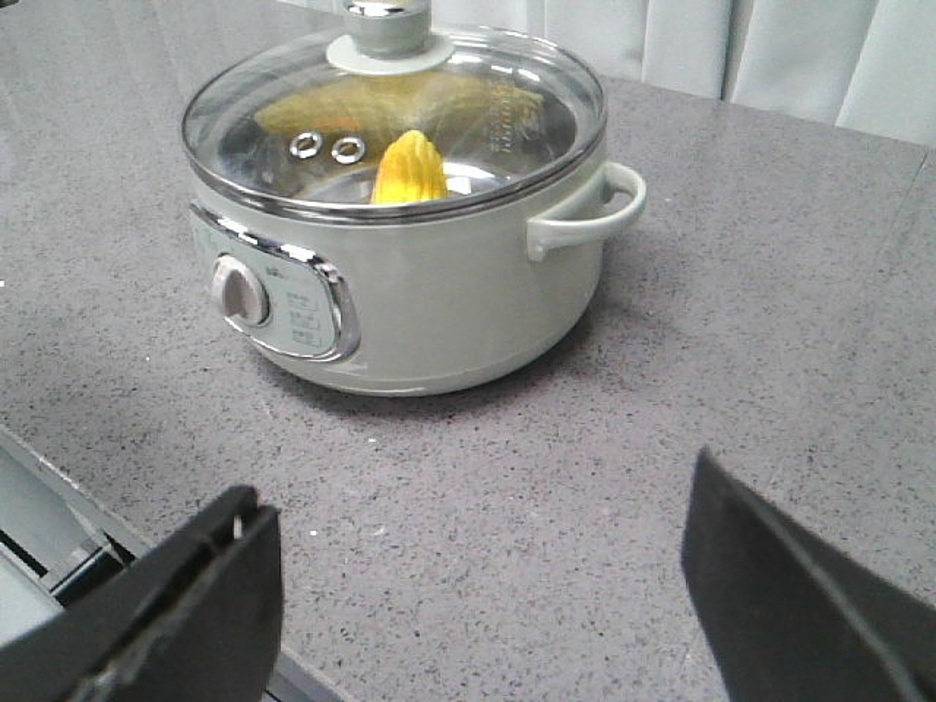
Query: Is the pot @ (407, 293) further left than the gripper is? Answer yes or no.
Result: yes
Query: Does the corn @ (411, 176) lie on the left-hand or right-hand side of the gripper?
Result: left
Query: How much approach distance remains between the fingertips and the pot in mm? Just the number.
Result: 237
Query: What's the range from the camera to the corn @ (411, 176) in mm? Just the number.
Result: 428
Query: Gripper-frame vertical error to the corn @ (411, 176) in mm? Just the number. Count down as positive.
Result: -9
